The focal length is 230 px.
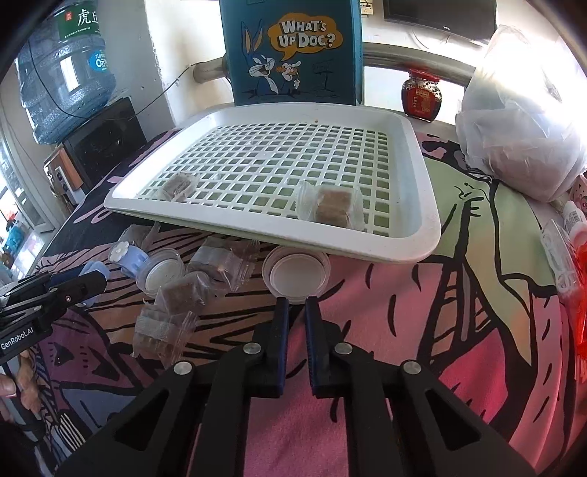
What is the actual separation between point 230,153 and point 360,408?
27.0 centimetres

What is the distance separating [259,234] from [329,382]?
0.085 m

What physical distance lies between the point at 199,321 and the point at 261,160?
171 mm

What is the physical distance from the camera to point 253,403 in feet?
0.309

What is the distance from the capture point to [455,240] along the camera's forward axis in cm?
14.6

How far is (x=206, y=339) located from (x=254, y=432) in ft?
0.204

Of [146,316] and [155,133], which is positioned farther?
[155,133]

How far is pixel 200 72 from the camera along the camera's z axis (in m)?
0.427

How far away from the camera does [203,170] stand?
230mm

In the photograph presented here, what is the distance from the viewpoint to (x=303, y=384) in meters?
0.100

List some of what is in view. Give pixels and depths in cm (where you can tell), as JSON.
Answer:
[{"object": "white slotted tray", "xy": [421, 235], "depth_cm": 11.3}, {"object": "blue cartoon tote bag", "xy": [293, 51]}, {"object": "water bottle", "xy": [66, 66]}, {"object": "full white plastic bag", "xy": [520, 139]}, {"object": "red jar", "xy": [420, 95], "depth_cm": 30.2}]

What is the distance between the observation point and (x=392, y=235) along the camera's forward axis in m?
0.145

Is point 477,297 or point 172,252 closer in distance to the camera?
point 477,297

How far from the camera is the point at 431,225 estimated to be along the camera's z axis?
117mm

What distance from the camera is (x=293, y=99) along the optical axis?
1.215ft

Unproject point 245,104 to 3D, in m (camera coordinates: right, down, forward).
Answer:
(-0.103, -0.299, 0.398)

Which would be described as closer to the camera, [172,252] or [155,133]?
[172,252]

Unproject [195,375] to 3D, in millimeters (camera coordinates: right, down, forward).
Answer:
(-34, 44, 63)
